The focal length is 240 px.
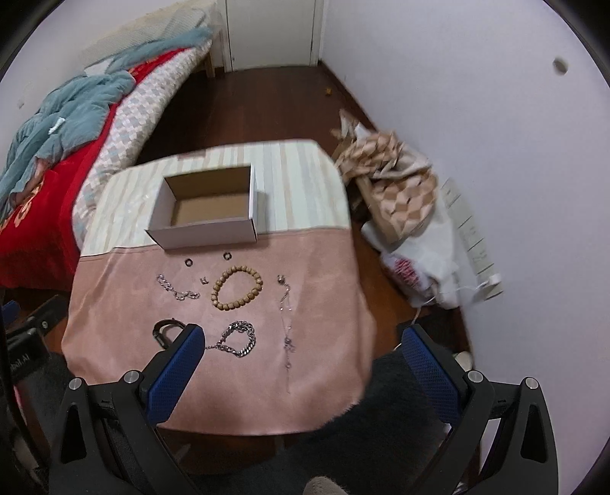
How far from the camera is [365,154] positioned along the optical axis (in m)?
0.735

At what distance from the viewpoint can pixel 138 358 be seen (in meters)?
0.287

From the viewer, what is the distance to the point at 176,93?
1475mm

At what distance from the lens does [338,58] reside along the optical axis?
4.441 feet

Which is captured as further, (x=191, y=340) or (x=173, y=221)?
(x=173, y=221)

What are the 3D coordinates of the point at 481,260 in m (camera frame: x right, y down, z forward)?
(0.577, 0.005, 0.603)

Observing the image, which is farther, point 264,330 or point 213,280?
point 213,280

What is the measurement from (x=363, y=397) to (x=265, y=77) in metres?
2.234

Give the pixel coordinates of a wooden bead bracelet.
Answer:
(237, 288)

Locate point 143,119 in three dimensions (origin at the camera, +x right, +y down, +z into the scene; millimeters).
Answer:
(-569, -494, 579)

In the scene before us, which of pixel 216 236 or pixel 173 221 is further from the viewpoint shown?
pixel 173 221

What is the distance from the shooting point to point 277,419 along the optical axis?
0.272m

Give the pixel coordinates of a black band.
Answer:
[165, 329]

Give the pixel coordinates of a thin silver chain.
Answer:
(177, 289)

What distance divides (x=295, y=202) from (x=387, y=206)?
0.437 metres

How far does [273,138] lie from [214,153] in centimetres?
81.9

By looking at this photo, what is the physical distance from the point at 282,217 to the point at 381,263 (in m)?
0.565

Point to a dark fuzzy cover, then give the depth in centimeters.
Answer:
[381,438], 21.1 centimeters

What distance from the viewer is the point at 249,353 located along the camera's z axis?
1.025 feet

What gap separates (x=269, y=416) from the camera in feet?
0.896

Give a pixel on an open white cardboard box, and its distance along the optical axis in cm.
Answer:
(208, 232), 34.2 cm

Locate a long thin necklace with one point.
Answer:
(286, 320)

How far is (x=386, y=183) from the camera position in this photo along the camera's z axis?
2.624ft
